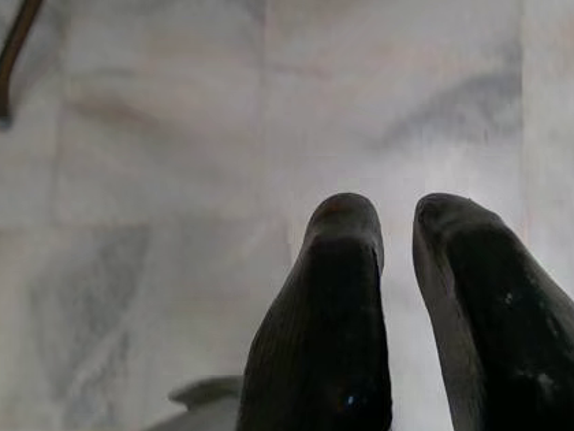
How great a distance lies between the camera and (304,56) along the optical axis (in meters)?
0.709

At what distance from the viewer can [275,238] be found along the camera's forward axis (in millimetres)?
687

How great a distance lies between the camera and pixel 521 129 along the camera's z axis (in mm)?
631

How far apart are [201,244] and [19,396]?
0.300m

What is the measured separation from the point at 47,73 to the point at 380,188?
537mm

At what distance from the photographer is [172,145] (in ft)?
2.464

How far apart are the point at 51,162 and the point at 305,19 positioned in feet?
1.356

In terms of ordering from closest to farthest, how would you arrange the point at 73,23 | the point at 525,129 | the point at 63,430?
the point at 525,129 < the point at 63,430 < the point at 73,23

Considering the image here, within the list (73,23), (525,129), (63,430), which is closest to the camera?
(525,129)

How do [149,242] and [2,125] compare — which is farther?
[2,125]

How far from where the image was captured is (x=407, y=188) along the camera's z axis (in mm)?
654

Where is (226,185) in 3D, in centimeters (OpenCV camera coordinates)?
(-7.5, -3.8, 71.4)

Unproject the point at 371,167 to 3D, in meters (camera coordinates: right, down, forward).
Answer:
(0.104, -0.058, 0.667)

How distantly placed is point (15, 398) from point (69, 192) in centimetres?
26.9

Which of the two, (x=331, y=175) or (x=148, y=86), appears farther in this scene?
(x=148, y=86)

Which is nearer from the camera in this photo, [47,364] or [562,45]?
[562,45]

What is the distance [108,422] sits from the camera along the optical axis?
714 millimetres

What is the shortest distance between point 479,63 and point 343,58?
17.0 centimetres

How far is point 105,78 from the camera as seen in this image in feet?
2.674

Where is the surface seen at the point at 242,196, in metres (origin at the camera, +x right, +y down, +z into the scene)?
(-0.053, -0.024, 0.705)

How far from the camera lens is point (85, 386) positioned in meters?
0.726

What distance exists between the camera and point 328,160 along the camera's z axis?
0.680m

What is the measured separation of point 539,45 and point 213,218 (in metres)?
0.458
